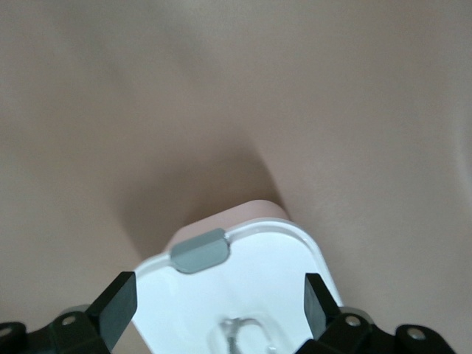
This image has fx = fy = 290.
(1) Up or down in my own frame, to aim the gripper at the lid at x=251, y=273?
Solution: down
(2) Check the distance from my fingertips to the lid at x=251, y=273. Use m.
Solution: 0.156 m
